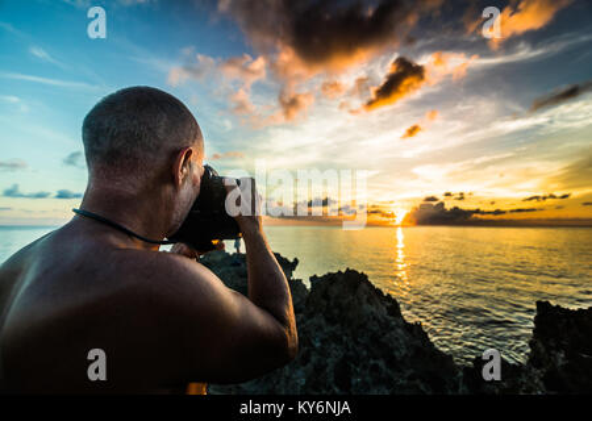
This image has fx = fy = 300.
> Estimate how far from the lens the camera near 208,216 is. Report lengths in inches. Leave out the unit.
17.5
